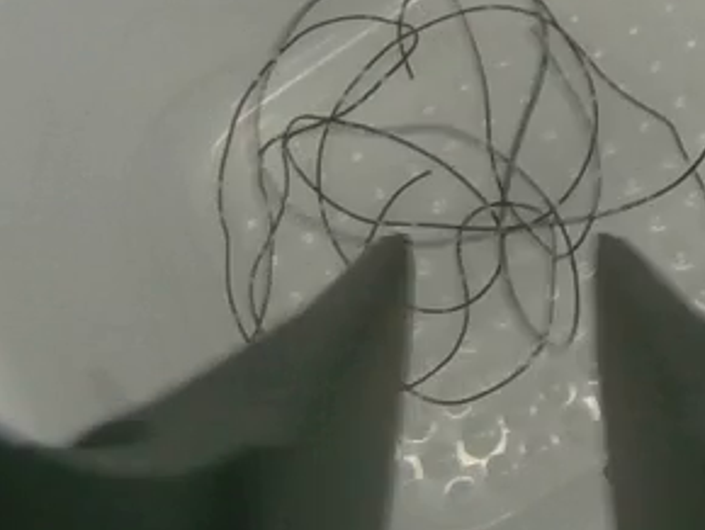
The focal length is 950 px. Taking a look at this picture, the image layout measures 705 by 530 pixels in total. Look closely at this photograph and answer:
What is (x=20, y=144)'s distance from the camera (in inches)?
12.07

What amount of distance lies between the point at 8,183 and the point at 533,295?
0.21 meters

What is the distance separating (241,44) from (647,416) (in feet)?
1.03

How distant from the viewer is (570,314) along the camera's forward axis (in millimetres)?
398

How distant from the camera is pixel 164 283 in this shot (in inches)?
14.60

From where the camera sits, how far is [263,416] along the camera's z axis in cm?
8.5

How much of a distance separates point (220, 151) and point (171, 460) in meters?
0.35

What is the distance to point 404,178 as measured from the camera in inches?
16.29

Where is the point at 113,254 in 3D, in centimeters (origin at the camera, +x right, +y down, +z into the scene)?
(-8.1, -0.5, 34.5)

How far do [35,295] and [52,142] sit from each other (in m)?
0.05

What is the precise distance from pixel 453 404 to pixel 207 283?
0.11 m

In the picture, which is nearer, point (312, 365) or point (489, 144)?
point (312, 365)

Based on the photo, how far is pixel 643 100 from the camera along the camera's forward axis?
398mm

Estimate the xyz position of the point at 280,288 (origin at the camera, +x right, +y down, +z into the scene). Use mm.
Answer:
(-29, 8, 417)

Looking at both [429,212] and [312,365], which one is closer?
[312,365]

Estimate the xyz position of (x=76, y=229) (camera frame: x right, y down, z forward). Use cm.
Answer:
(-8.9, -1.3, 32.9)

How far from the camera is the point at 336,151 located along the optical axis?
1.373 ft

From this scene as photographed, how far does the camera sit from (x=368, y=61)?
1.372 feet

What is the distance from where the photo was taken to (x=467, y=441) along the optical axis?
1.324 ft
